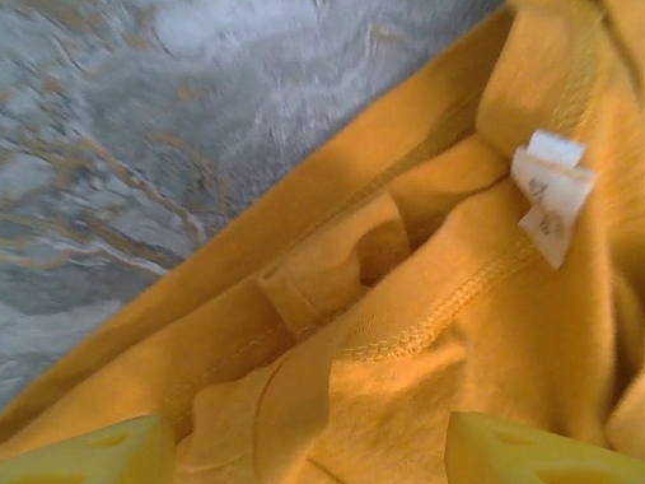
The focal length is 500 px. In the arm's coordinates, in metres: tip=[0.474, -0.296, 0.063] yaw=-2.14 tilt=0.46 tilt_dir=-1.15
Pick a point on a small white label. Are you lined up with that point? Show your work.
Small white label: pixel (552, 194)
Going straight down, the gripper lands at: (303, 434)
Offset right in the image ≈ 0.057 m
Offset up in the image ≈ 0.047 m
Image right, in the arm's axes = (cos(yaw), sin(yaw)) = (cos(-2.14), sin(-2.14)) = (-0.539, -0.842)
Image up, in the arm's axes = (-sin(yaw), cos(yaw)) = (0.842, -0.539)
Move = offset right · image right + offset up · image up = 0.057 · (-0.539, -0.842) + 0.047 · (0.842, -0.539) = (0.009, -0.073) m
Target = tip + move = (0.474, -0.296) + (0.009, -0.073) = (0.483, -0.369) m
Distance to move = √(0.009² + (-0.073)²) = 0.074 m
Lined up (within 0.02 m)? 0.074 ≥ 0.02, so no
